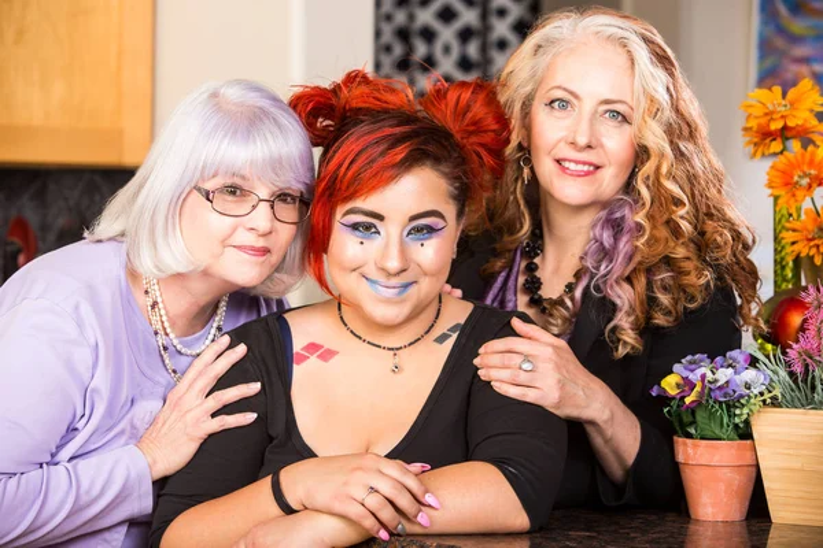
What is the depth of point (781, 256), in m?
2.22
